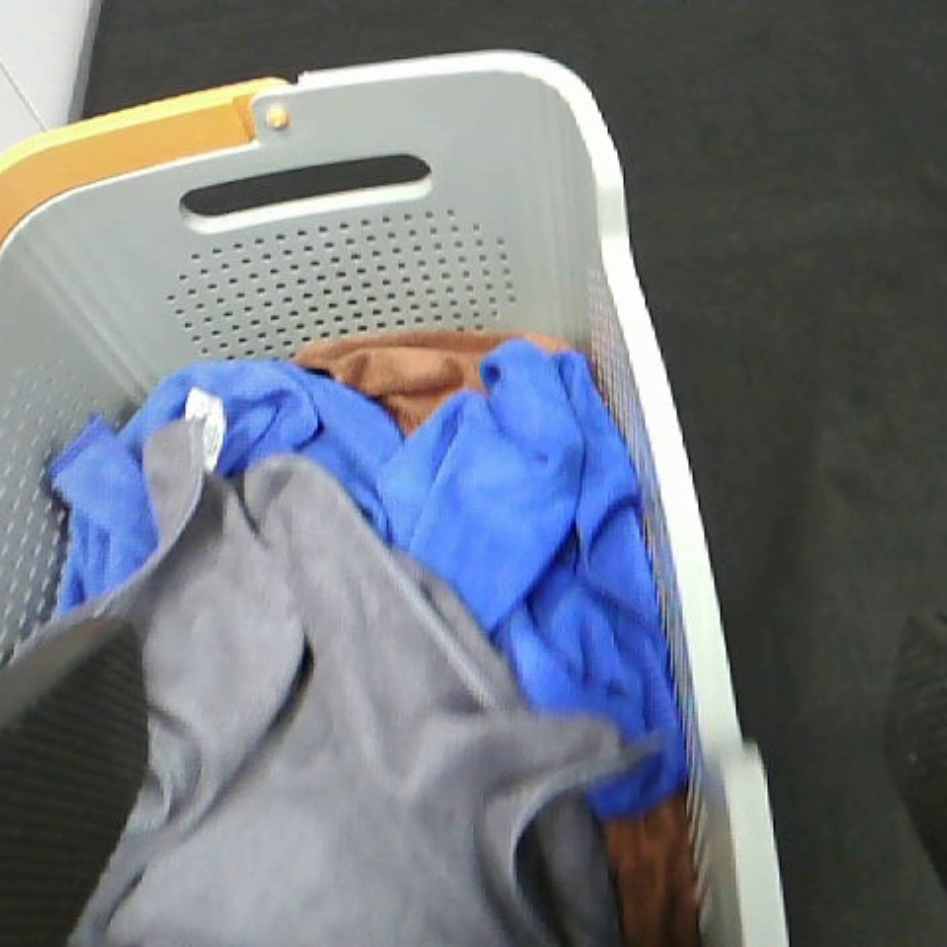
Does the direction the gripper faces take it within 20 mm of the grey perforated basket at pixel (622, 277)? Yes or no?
No
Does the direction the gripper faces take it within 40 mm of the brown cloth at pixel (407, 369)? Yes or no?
No
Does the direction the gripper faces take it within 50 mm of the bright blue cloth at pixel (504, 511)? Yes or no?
No
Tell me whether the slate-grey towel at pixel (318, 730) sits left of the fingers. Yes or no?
Yes
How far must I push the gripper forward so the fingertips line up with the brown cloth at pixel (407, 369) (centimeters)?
38.2 cm forward.
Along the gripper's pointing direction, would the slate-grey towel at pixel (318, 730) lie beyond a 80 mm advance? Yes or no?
Yes
